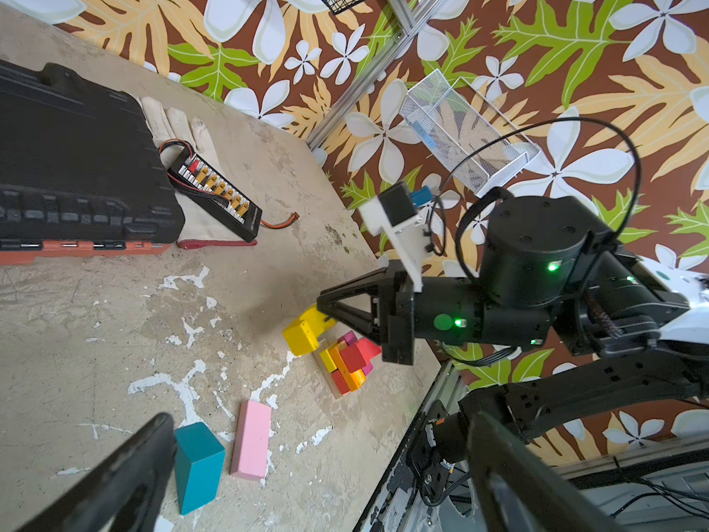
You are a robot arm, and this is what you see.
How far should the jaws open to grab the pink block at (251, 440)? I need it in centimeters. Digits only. 3.3
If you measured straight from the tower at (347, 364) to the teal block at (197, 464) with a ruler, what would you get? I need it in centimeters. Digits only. 21.1
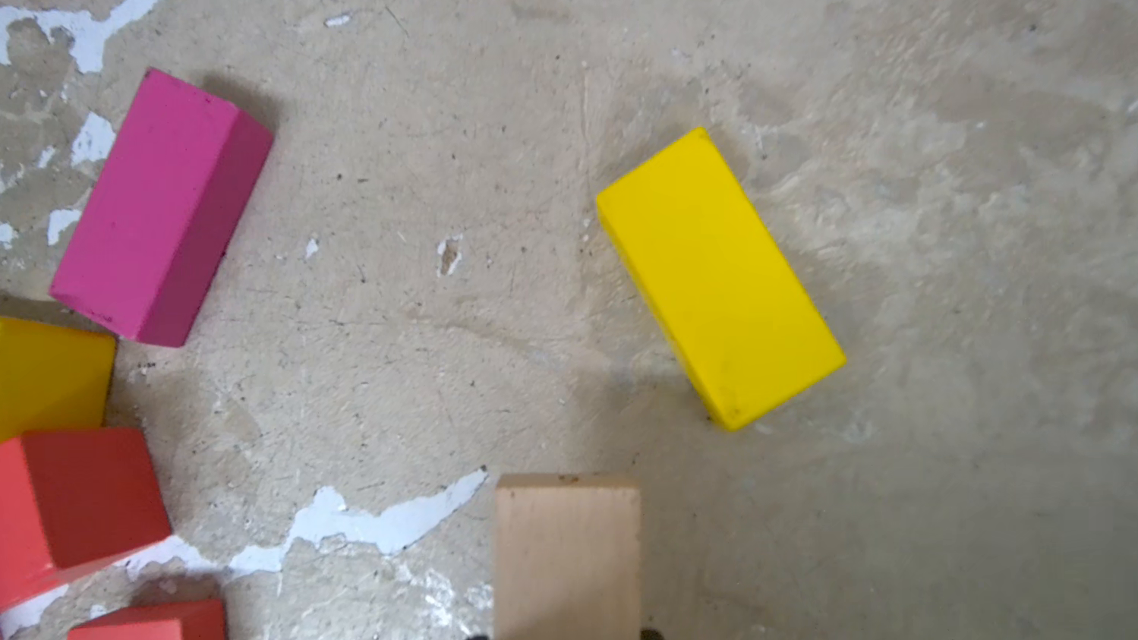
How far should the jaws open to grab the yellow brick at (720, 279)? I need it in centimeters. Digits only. 3.0
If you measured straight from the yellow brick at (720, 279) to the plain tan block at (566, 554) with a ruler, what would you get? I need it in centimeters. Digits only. 6.3
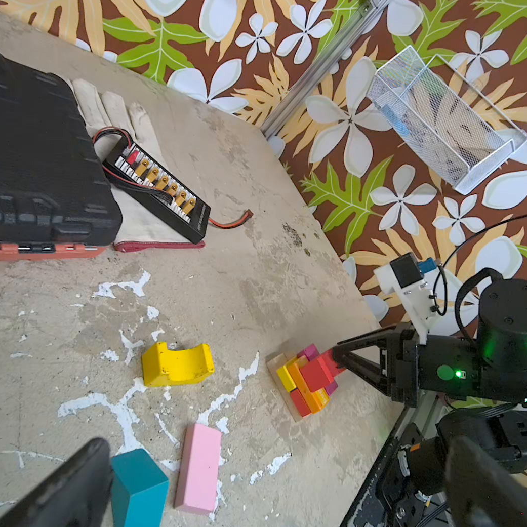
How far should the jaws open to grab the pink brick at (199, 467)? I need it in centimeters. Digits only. 3.3
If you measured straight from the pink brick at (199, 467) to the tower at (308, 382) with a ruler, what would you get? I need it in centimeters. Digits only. 15.5
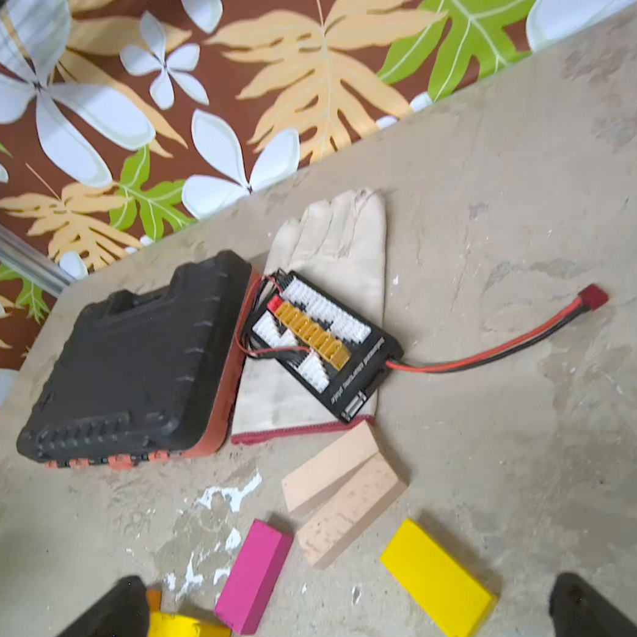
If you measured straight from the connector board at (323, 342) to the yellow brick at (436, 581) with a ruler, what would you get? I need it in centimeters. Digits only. 16.8
